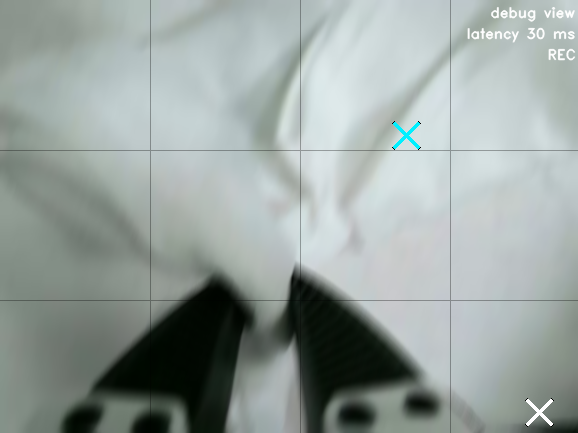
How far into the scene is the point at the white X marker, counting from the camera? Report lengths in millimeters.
278 millimeters

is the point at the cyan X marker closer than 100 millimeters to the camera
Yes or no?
No

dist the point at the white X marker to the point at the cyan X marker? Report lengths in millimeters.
222 millimeters

